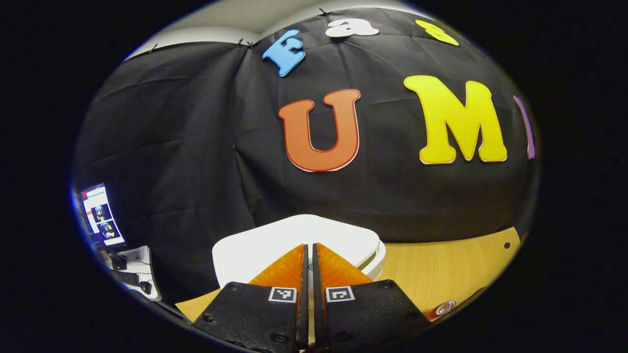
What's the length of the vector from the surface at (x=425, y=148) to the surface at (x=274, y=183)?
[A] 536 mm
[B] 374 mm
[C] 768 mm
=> A
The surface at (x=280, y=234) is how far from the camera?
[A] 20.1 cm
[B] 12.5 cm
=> A
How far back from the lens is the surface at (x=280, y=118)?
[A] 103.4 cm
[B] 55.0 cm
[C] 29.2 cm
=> B
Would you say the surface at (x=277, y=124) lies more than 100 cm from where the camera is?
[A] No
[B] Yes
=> A
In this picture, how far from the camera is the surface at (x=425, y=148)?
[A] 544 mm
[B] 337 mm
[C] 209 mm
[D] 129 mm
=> B
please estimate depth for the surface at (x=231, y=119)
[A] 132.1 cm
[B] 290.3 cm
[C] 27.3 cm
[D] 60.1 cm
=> D
